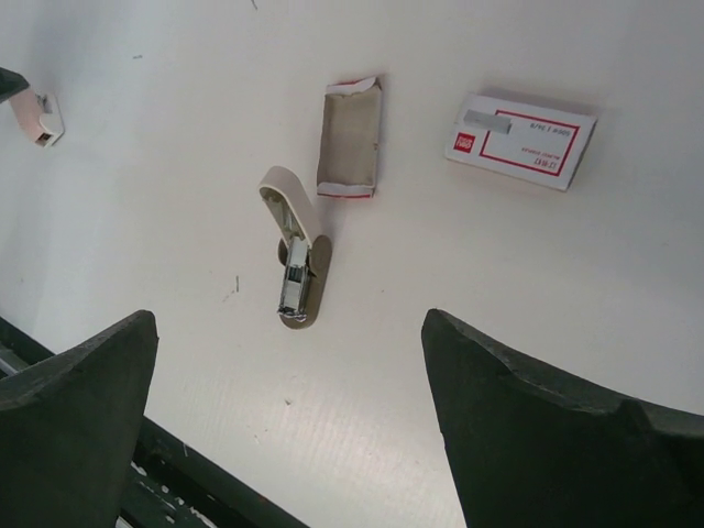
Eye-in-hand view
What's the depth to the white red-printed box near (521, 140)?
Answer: 251 mm
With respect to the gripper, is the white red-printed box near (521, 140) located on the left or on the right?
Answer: right
